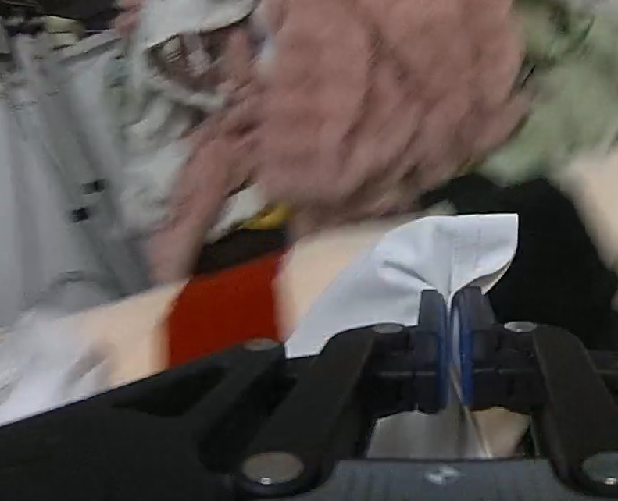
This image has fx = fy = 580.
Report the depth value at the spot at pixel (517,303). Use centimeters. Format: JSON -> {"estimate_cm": 30.3}
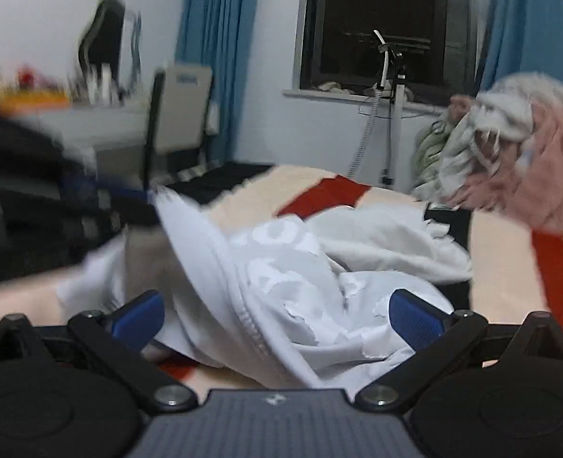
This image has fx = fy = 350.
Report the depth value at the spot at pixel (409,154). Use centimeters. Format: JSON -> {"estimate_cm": 151.9}
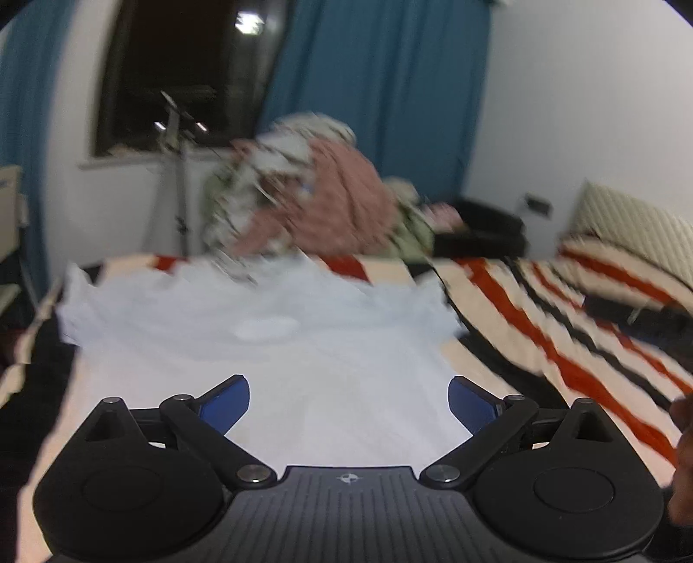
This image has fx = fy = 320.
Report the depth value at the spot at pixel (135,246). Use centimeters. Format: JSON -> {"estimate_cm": 144.7}
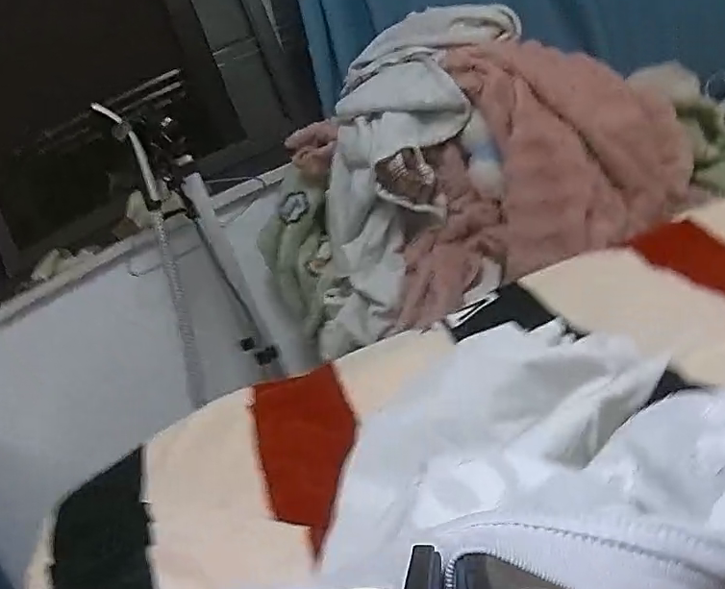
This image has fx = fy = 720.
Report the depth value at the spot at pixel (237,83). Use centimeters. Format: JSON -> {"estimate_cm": 181.9}
